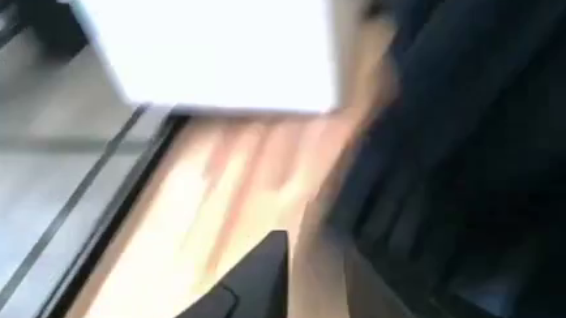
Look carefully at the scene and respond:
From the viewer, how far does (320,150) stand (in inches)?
18.77

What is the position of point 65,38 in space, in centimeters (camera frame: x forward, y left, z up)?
(327.8, 167.8, 93.0)

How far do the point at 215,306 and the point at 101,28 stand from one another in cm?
51.1

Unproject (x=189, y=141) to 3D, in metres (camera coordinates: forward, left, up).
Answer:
(0.559, 0.123, 0.023)

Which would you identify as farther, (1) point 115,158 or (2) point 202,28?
(1) point 115,158

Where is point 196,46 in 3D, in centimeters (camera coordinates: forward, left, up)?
(47.9, 9.7, 12.6)

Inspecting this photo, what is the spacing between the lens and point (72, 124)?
2581 millimetres

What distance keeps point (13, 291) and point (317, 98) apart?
1791 millimetres

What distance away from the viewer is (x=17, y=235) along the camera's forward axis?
1973 millimetres

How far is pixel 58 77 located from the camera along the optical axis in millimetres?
3134

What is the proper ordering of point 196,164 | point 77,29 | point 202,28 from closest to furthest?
point 202,28 < point 196,164 < point 77,29

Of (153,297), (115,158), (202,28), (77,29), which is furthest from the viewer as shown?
(77,29)

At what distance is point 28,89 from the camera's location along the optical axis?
314.8 centimetres

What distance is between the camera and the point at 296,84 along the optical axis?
0.482 m

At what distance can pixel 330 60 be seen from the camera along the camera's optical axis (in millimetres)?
449

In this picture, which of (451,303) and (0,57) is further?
(0,57)

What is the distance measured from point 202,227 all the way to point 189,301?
85 mm

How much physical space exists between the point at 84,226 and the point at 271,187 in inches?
66.34

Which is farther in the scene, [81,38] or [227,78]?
[81,38]

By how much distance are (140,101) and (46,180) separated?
6.462 feet

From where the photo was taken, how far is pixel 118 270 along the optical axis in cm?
43.4

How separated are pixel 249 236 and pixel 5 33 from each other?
374.5 cm

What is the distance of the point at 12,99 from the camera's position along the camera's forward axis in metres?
3.091
